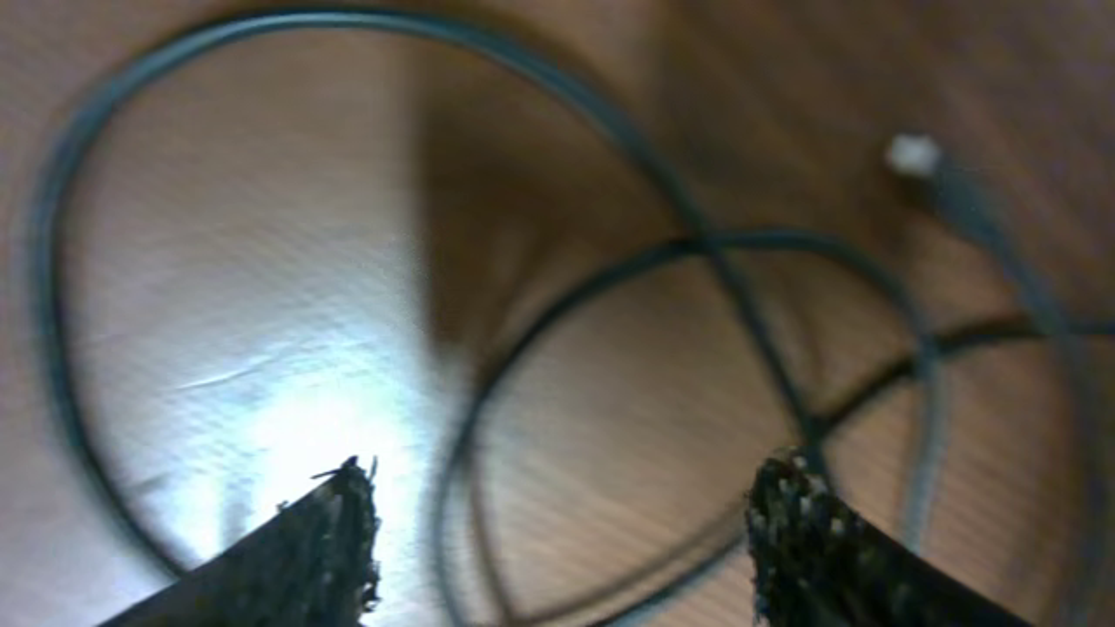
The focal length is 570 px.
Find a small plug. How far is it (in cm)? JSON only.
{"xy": [915, 159], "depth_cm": 13.5}
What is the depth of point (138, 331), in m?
0.120
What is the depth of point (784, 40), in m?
0.125
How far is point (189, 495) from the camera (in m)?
0.130
